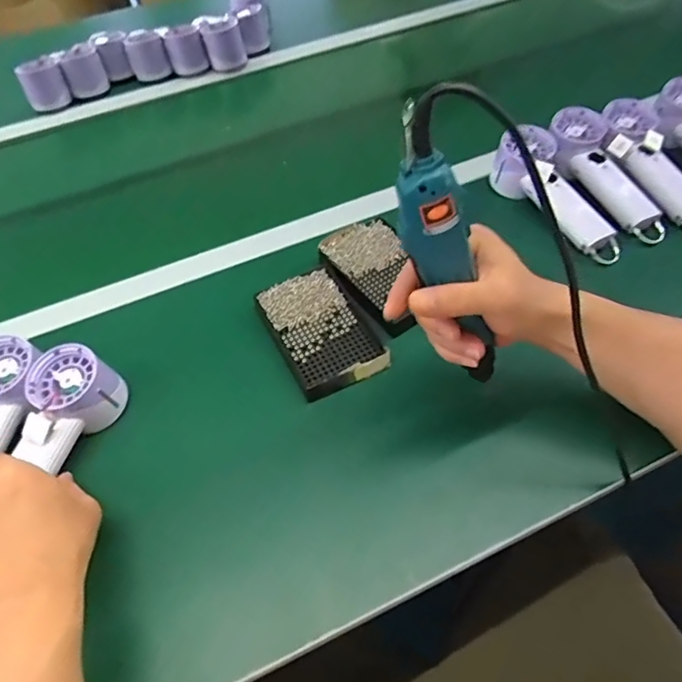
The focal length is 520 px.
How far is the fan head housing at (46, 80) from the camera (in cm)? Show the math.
Opposite edges: (33, 59), (55, 111)
Actual size parallel to the image plane: about 9.2 cm
Apparent size = sqrt((55 - 33)^2 + (111 - 59)^2) = 56 px
Distance = focal length * actual size / apparent size = 520 * 9.2 / 56 = 85.4 cm
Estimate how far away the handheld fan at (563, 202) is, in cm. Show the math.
Opposite edges: (493, 158), (620, 246)
Actual size parallel to the image plane: about 17.8 cm
Apparent size = sqrt((620 - 493)^2 + (246 - 158)^2) = 155 px
Distance = focal length * actual size / apparent size = 520 * 17.8 / 155 = 59.7 cm
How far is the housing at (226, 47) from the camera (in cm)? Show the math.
Opposite edges: (216, 17), (231, 71)
Actual size parallel to the image plane: about 9.8 cm
Apparent size = sqrt((231 - 216)^2 + (71 - 17)^2) = 56 px
Distance = focal length * actual size / apparent size = 520 * 9.8 / 56 = 91.0 cm
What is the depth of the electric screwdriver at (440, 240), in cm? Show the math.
Opposite edges: (410, 99), (473, 378)
Actual size parallel to the image plane: about 20.1 cm
Apparent size = sqrt((473 - 410)^2 + (378 - 99)^2) = 286 px
Distance = focal length * actual size / apparent size = 520 * 20.1 / 286 = 36.5 cm
